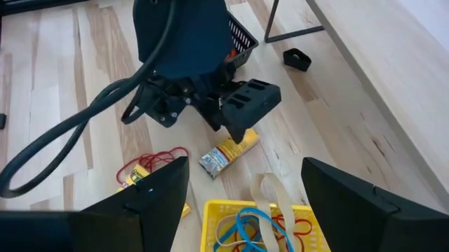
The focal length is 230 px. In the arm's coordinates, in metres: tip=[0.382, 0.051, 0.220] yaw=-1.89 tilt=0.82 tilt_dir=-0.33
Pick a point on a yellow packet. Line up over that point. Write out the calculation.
Yellow packet: at (228, 150)
Spot straight below the gripper: (231, 209)
Offset right in the picture ≈ -0.004 m
Offset up in the picture ≈ 0.084 m
Picture right, in the arm's axes = (cos(yaw), sin(yaw)) = (cos(-1.89), sin(-1.89)) = (-0.314, -0.949)
Picture up, in the arm's axes = (-sin(yaw), cos(yaw)) = (0.949, -0.314)
Move = offset right × picture right + offset up × picture up = -0.004 × (-0.314, -0.949) + 0.084 × (0.949, -0.314) = (0.081, -0.023) m
Goal = tip + move = (0.382, 0.051) + (0.081, -0.023) = (0.463, 0.028) m
Distance to move = √(0.081² + (-0.023)²) = 0.084 m
Lined up already (within 0.02 m)? 0.084 ≥ 0.02, so no
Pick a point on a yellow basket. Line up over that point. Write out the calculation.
Yellow basket: at (220, 208)
Spot straight below the gripper: (231, 209)
Offset right in the picture ≈ -0.014 m
Offset up in the picture ≈ 0.002 m
Picture right, in the arm's axes = (cos(yaw), sin(yaw)) = (cos(-1.89), sin(-1.89)) = (-0.314, -0.949)
Picture up, in the arm's axes = (-sin(yaw), cos(yaw)) = (0.949, -0.314)
Move = offset right × picture right + offset up × picture up = -0.014 × (-0.314, -0.949) + 0.002 × (0.949, -0.314) = (0.006, 0.013) m
Goal = tip + move = (0.382, 0.051) + (0.006, 0.013) = (0.388, 0.064) m
Distance to move = √(0.006² + 0.013²) = 0.014 m
Lined up already (within 0.02 m)? 0.014 < 0.02, so yes
